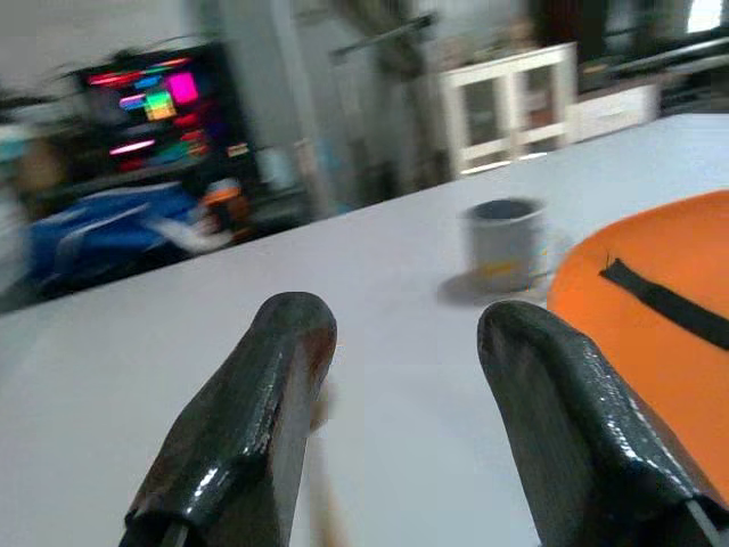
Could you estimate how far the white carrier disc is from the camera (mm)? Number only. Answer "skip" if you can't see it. skip
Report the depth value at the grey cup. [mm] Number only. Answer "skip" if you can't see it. 408
